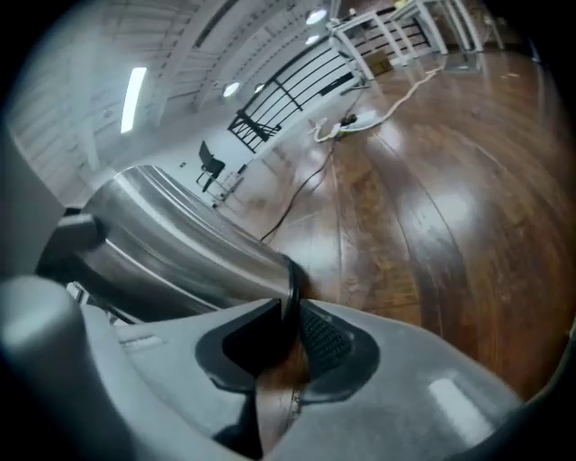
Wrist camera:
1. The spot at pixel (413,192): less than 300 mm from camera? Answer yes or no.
yes
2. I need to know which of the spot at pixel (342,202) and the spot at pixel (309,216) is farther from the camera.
the spot at pixel (309,216)
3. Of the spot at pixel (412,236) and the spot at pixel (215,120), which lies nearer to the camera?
the spot at pixel (412,236)
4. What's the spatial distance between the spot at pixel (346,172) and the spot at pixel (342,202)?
109 mm
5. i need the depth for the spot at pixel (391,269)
154 mm
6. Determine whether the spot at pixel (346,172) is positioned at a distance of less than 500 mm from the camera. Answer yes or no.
yes
